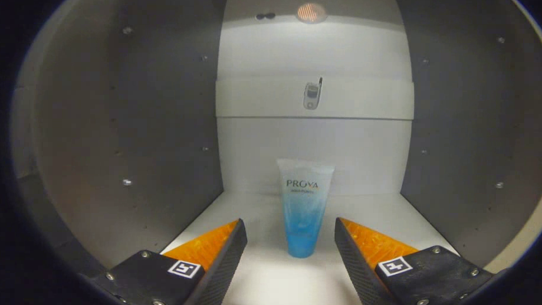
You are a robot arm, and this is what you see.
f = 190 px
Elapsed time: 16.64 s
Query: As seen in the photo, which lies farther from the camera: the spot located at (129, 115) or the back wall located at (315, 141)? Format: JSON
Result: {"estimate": "back wall"}
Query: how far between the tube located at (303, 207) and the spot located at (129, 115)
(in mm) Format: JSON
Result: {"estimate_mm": 192}
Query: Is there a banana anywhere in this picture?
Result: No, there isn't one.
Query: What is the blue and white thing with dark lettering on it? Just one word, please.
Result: Tube
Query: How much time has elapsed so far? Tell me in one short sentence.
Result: 16.64 seconds have elapsed.
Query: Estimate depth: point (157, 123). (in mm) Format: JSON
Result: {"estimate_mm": 188}
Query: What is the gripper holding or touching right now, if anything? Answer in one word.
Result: Nothing
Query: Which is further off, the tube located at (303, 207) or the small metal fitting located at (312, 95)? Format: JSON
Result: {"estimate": "small metal fitting"}
